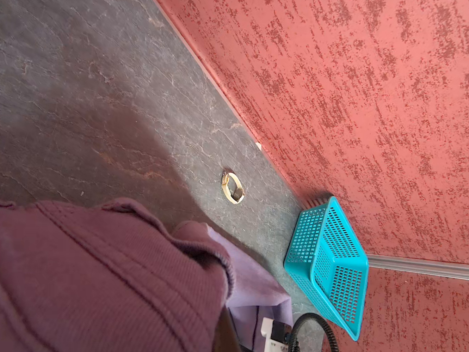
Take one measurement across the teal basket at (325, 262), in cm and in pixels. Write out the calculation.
Actual span ≈ 37.4 cm
Opposite edges: (300, 214), (360, 328)
Span in pixels = √((360 − 300)² + (328 − 214)²) = 129 px
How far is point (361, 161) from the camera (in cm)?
57.7
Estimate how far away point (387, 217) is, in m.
0.686
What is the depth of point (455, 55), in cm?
35.6
